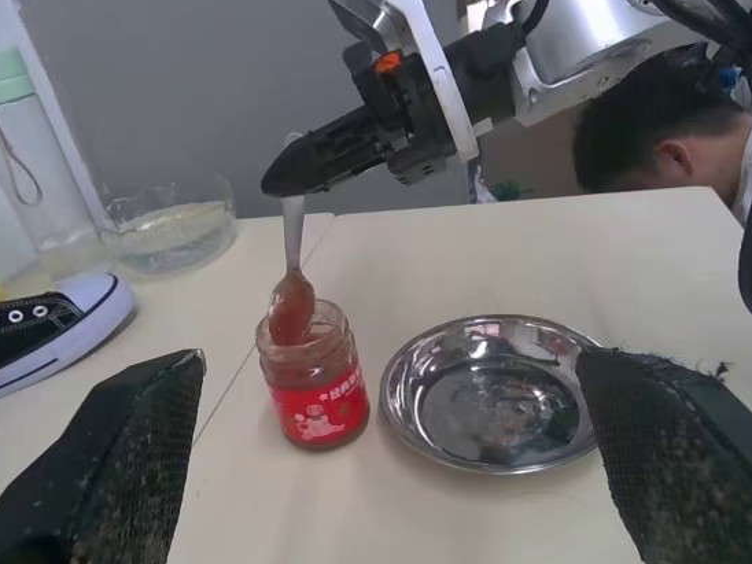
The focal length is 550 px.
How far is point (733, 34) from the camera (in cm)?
21.4
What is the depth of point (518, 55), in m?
0.25
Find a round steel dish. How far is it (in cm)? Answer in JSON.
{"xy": [480, 393], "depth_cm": 34.3}
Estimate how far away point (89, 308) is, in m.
0.48
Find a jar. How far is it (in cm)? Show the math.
Location: (313, 376)
Edges: (271, 391), (359, 363)
Size in pixels = √((359 − 271)² + (391 − 363)²) = 92 px
Real size ≈ 5.3 cm
Depth = focal length × real size ÷ size in pixels = 550 × 5.3 ÷ 92 = 31.7 cm
